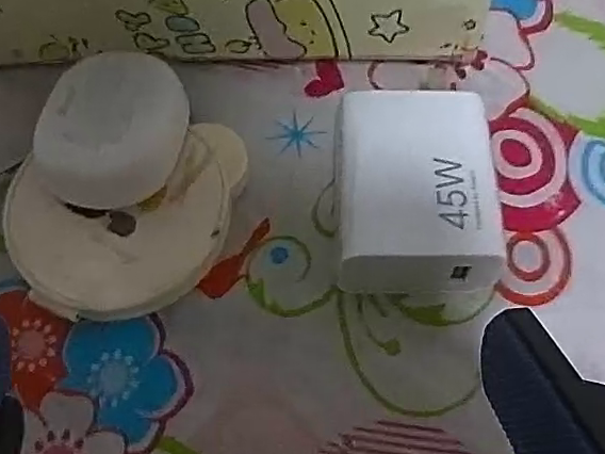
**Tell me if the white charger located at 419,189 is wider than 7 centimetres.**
No.

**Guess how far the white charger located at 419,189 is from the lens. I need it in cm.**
Roughly 17.8 centimetres.

